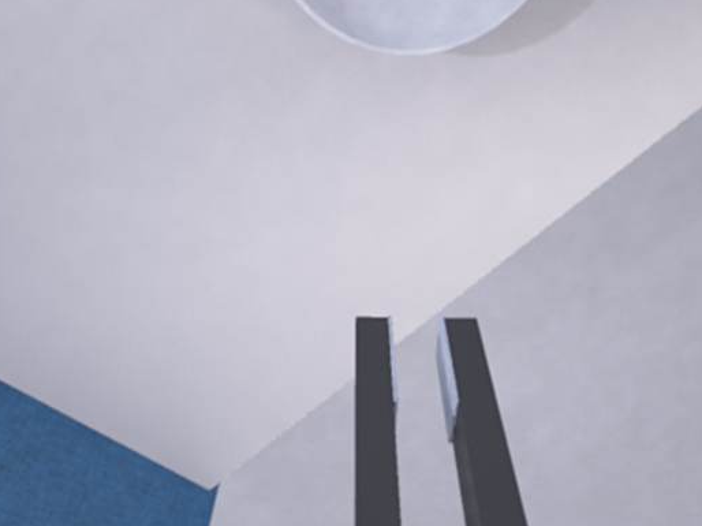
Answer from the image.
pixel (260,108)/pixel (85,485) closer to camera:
Pixel (260,108)
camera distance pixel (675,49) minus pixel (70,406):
-9.0 in
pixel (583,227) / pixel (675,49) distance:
40.9 in
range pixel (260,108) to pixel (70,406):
16.1 in
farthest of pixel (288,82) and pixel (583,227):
Pixel (583,227)
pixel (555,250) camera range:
57.7 in
